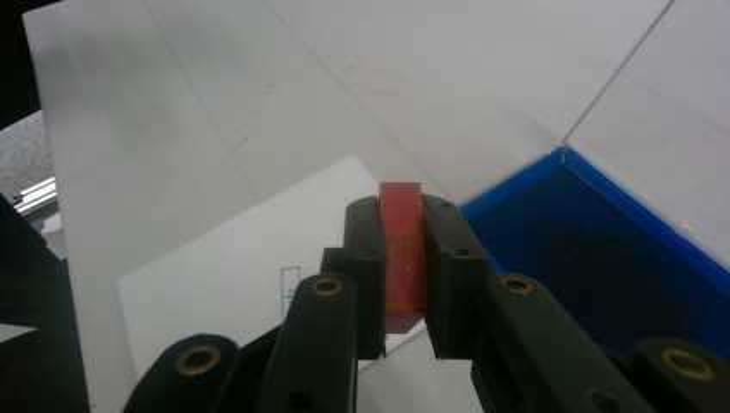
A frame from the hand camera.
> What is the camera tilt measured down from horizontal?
57°
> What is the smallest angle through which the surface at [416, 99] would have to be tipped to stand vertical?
90°
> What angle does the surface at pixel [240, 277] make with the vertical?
90°
